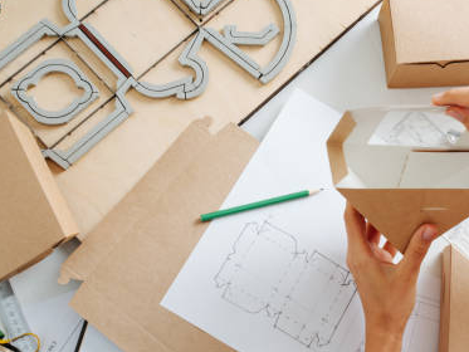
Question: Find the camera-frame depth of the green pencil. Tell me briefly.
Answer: Roughly 0.639 m from the viewpoint.

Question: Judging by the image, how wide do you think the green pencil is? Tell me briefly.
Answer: About 0.007 m across.

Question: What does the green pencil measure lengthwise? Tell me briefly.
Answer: 0.134 m, roughly.

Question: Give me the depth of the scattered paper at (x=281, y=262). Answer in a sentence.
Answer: The depth is 0.634 m.

